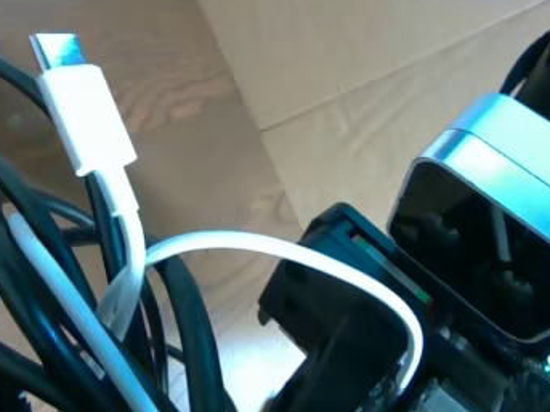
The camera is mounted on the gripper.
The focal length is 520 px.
**Checking: how far is the spot at <489, 353> from my camera right now? In inches, please.**
5.6 inches.

**Would the spot at <541, 313> be farther from the viewpoint than the spot at <283, 204>?**
No.

**Is the spot at <262, 127> more in the foreground than the spot at <549, 342>?**
No.

**Is the distance from the camera to the spot at <521, 361> smaller than the distance from the camera to the spot at <236, 109>?**
Yes.

